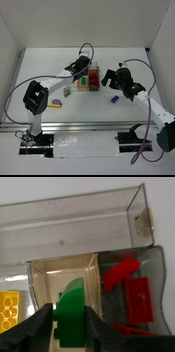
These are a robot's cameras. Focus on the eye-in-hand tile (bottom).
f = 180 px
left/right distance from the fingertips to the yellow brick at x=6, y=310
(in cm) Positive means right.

-9

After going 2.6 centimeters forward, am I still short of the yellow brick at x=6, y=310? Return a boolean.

true

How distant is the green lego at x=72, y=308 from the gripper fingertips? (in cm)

2

